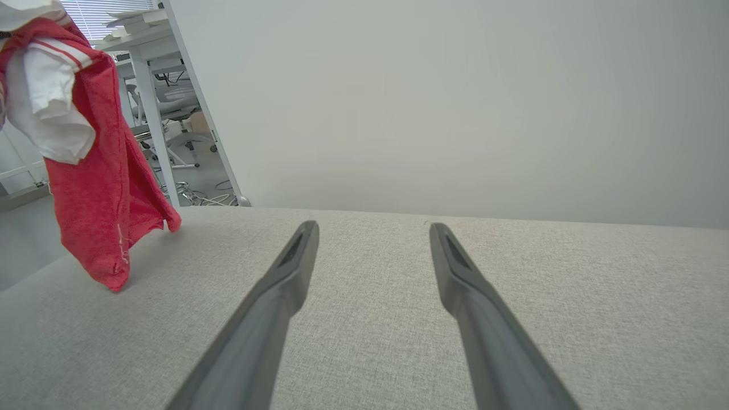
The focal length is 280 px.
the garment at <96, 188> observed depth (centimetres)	29.8
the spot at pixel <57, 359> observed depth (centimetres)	25.6
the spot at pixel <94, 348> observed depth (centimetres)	26.1
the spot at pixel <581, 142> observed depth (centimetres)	46.8
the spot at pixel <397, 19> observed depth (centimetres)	48.3
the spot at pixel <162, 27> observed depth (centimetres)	78.2
